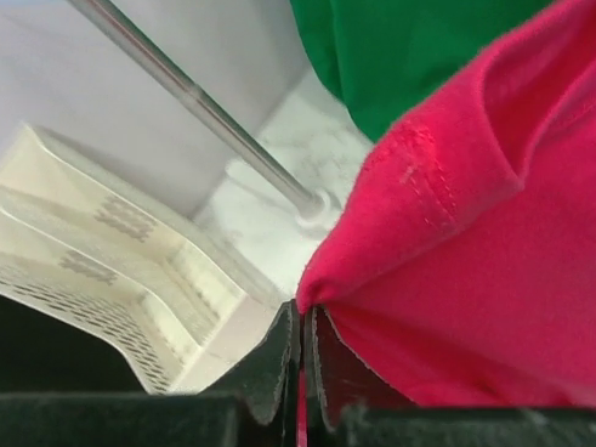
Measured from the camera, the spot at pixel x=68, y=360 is 565 millimetres away.
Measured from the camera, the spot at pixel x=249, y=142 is 487 millimetres away.
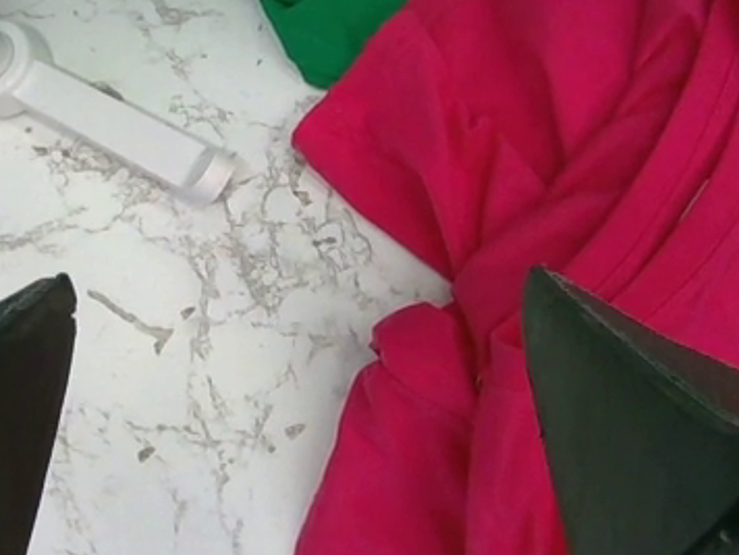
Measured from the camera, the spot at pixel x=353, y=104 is 449 millimetres away.
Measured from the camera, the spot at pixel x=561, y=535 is 367 millimetres away.
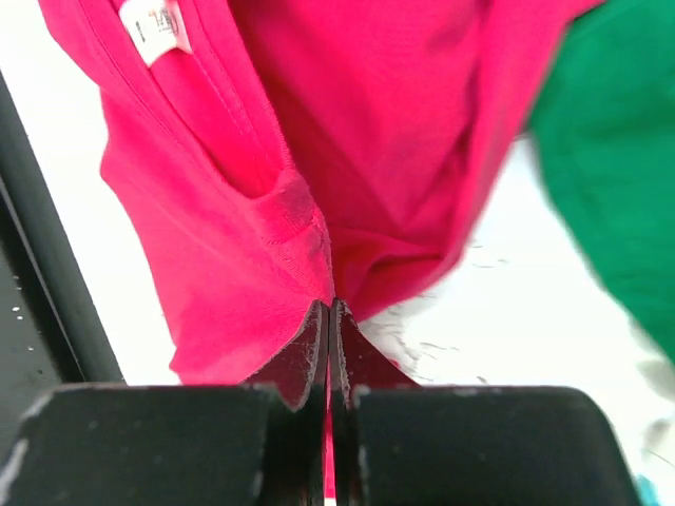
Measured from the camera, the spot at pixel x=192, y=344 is 223 millimetres away.
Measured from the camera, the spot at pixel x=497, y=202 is 250 millimetres away.
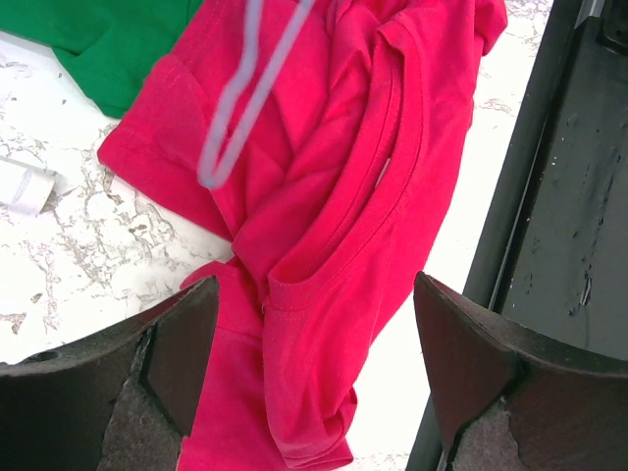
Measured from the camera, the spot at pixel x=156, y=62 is 308 millimetres away.
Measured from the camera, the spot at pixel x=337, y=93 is 291 millimetres away.
